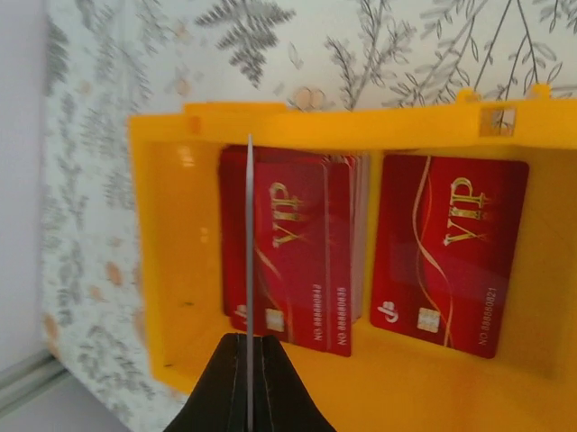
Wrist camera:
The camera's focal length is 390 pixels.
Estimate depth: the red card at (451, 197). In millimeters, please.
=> About 161 mm.
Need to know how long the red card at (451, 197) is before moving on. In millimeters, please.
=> 84 mm.
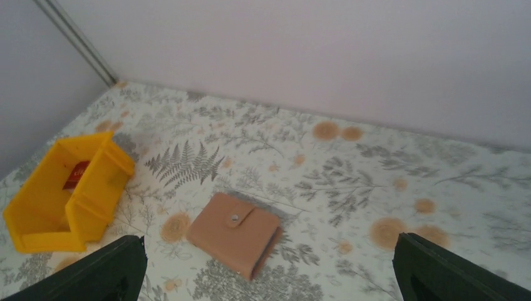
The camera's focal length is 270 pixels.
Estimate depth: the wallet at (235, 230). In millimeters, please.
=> About 330 mm.
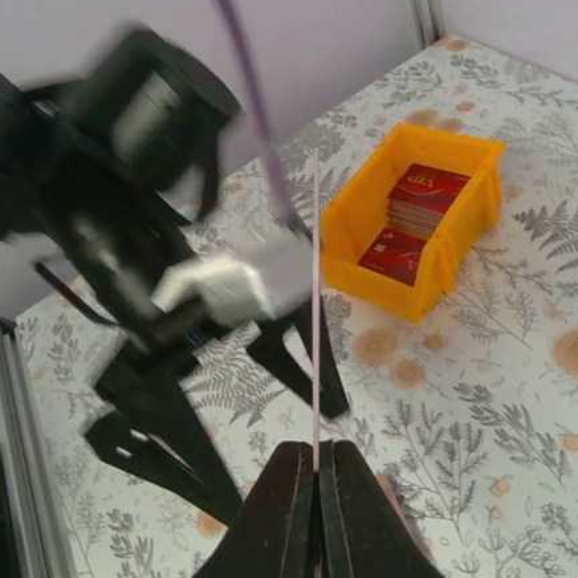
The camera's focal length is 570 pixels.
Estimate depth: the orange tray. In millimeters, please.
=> About 547 mm.
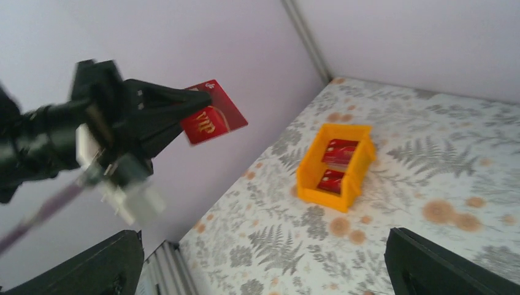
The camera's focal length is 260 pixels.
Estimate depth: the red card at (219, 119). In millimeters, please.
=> About 234 mm.
